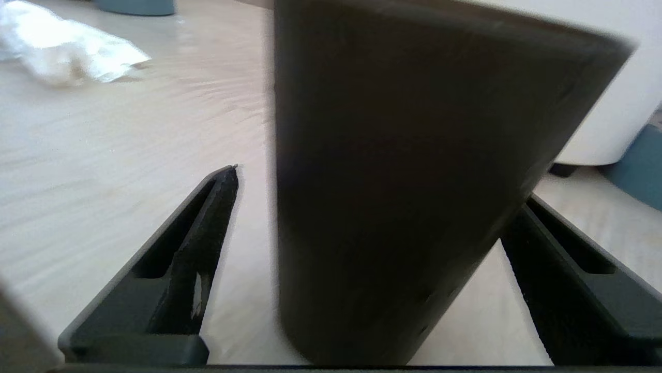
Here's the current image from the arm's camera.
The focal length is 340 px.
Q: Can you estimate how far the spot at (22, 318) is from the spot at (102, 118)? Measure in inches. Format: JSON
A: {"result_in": 6.5}
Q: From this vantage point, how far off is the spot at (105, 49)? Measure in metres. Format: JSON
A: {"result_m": 0.315}
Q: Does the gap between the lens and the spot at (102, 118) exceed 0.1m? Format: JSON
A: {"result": true}
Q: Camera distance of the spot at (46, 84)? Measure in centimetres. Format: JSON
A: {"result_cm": 27.6}
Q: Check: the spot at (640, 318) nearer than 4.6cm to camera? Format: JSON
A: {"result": false}
